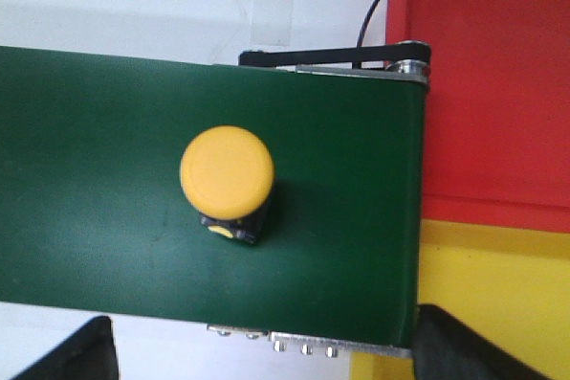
1. how much do we translate the arm in the plane perpendicular to the gripper's axis to target the red tray at column 493, row 105
(in centimetres) Leave out the unit. Use signs: + is left and up.
[-16.3, 2.7]
2. Is the tool tip left of the yellow tray at column 493, row 287? Yes or no?
yes
3. From the tips of the fingers, how far forward along the approach axis is the yellow tray at column 493, row 287 in centimetres? Leave out the unit.
18.4
